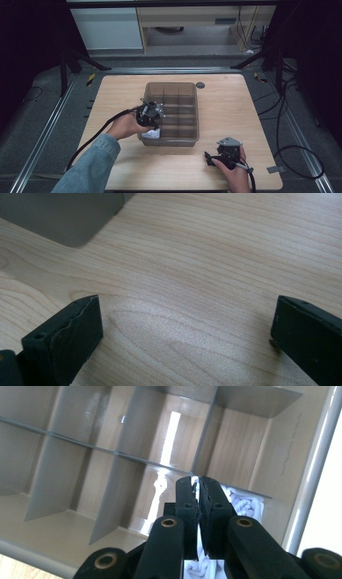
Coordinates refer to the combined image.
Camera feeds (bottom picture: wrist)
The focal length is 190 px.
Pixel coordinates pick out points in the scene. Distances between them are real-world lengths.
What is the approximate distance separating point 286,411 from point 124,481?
5.70 inches

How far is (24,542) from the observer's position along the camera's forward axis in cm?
12.7

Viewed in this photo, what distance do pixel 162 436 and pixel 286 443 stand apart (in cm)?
10.7

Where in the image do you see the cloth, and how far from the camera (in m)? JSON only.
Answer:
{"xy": [247, 503], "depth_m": 0.132}

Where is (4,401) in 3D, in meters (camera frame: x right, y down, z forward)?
(-0.145, -0.071, 0.170)

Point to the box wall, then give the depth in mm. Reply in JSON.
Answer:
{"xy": [317, 464], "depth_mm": 96}

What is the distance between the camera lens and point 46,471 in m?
0.161

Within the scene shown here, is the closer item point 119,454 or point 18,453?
point 119,454

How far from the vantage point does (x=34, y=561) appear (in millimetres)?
120

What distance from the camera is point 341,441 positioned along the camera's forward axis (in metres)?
0.164

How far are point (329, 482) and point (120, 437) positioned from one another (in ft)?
0.603

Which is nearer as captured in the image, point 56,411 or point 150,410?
point 56,411

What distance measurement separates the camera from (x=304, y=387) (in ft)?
0.410

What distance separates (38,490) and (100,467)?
5.9cm

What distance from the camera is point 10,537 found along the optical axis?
12.9 cm

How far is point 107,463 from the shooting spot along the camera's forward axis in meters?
0.198

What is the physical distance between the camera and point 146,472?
7.52 inches

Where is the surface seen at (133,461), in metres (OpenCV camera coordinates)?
(-0.035, -0.019, 0.181)
